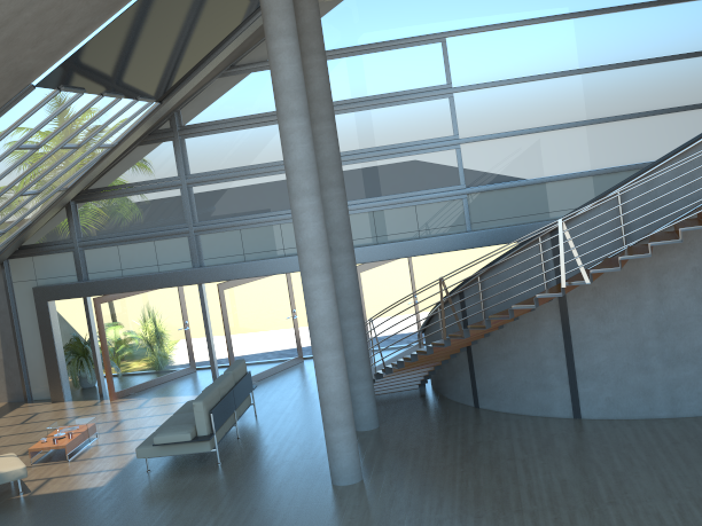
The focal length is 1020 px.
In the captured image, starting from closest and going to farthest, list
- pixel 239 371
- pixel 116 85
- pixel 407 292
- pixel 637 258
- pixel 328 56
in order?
pixel 637 258
pixel 116 85
pixel 239 371
pixel 328 56
pixel 407 292

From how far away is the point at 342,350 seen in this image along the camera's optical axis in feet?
39.6

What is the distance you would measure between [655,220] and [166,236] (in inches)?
392

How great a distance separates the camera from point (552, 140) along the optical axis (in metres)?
17.9

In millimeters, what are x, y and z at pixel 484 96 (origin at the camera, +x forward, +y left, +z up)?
(17772, -2324, 2898)

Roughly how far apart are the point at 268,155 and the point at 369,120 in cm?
191

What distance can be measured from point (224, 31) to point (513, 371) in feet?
22.0

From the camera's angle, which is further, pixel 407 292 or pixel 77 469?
pixel 407 292

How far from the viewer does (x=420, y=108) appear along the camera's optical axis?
702 inches

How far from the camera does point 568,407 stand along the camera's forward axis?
1361cm

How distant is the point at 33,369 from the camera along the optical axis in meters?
20.0

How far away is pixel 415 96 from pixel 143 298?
6.60 m

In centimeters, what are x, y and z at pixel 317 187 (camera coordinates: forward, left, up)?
(1186, 40, 88)

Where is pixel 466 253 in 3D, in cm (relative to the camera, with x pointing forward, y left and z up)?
(3571, -402, 32)

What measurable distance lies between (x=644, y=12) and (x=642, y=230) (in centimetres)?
650

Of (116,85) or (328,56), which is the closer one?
(116,85)

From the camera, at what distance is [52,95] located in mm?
12715

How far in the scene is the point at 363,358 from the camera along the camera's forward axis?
47.1 ft

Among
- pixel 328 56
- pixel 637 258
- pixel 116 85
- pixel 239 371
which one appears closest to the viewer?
pixel 637 258

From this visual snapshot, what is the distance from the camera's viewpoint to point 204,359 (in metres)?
21.8

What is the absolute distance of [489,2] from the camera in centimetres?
1764

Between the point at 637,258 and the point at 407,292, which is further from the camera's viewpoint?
the point at 407,292

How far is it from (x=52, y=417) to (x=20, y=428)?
0.65 meters
